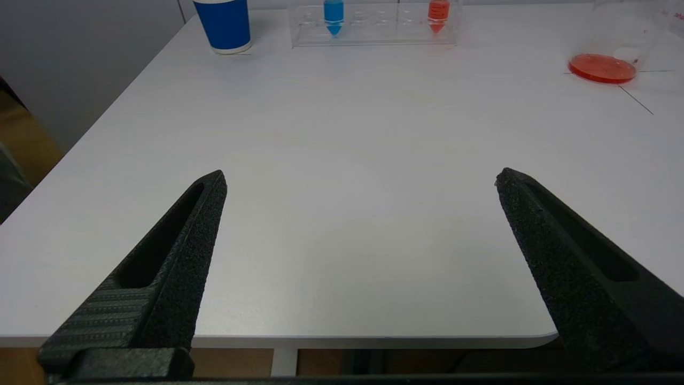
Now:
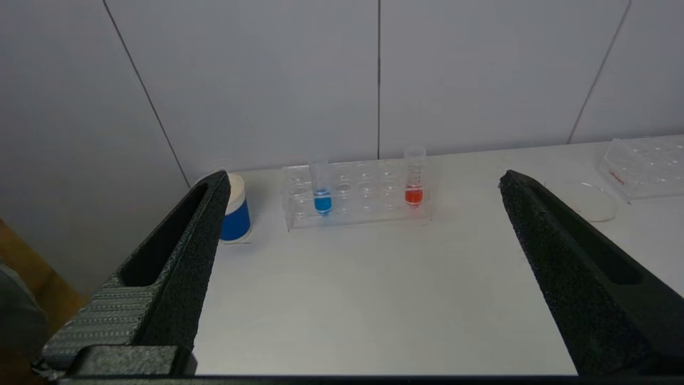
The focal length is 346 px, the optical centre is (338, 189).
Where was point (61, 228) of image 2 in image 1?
[50, 77]
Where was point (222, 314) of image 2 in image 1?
[210, 102]
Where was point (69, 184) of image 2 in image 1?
[55, 13]
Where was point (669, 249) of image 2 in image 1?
out of view
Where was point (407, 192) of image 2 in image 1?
[431, 5]
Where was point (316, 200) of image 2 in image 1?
[326, 6]
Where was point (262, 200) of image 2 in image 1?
[265, 26]
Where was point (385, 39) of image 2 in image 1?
out of view
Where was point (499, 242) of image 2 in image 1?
[534, 63]
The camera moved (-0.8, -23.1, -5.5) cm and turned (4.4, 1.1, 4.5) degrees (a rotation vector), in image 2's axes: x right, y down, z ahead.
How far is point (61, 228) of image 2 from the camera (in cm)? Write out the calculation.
In image 1: (50, 77)
Lens distortion: small
Corrected for the turn = (50, 77) rotated by (-4.4, -1.1, -4.5) degrees = (37, 127)
Disparity in y = 127 - 228 = -101 px
Pixels from centre = 127 - 189 = -62 px
Depth = (focal length · move down - pixels from centre · move ahead) / disparity = (346 · (-23.1) - (-62) · (-5.5)) / (-101) = (-7992.6 - 341) / (-101) = -8333.6 / (-101) = 82.5 cm
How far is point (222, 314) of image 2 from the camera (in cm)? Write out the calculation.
In image 1: (210, 102)
Lens distortion: small
Corrected for the turn = (210, 102) rotated by (-4.4, -1.1, -4.5) degrees = (199, 140)
Disparity in y = 140 - 314 = -174 px
Pixels from centre = 140 - 189 = -49 px
Depth = (focal length · move down - pixels from centre · move ahead) / disparity = (346 · (-23.1) - (-49) · (-5.5)) / (-174) = (-7992.6 - 269.5) / (-174) = -8262.1 / (-174) = 47.5 cm
